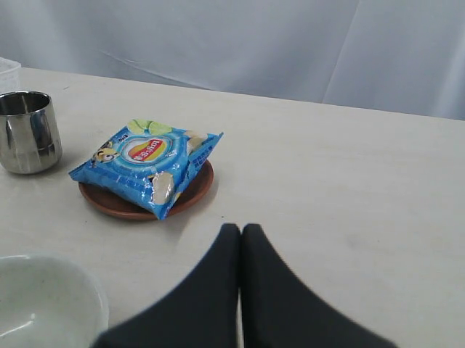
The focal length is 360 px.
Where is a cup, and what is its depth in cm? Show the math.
Position in the image: (28, 132)
Edges: (31, 90), (31, 174)
Span in the image = 174 - 90 = 84 px
True span: about 10.5 cm
Depth = focal length * true span / span in the image = 360 * 10.5 / 84 = 45.0 cm
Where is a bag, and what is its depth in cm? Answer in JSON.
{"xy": [146, 167], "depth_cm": 38.4}
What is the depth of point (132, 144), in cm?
41.5
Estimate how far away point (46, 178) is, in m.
0.441
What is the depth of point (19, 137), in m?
0.409
